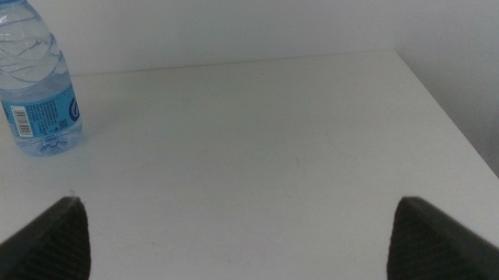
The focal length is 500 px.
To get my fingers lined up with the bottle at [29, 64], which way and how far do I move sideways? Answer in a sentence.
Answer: Relative to the jaws, the side-to-side position of the bottle at [29, 64] is 17.0 centimeters to the left.
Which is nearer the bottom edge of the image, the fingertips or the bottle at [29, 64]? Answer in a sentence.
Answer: The fingertips are nearer the bottom of the image than the bottle at [29, 64].
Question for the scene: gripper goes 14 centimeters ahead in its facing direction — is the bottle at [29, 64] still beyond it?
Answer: yes
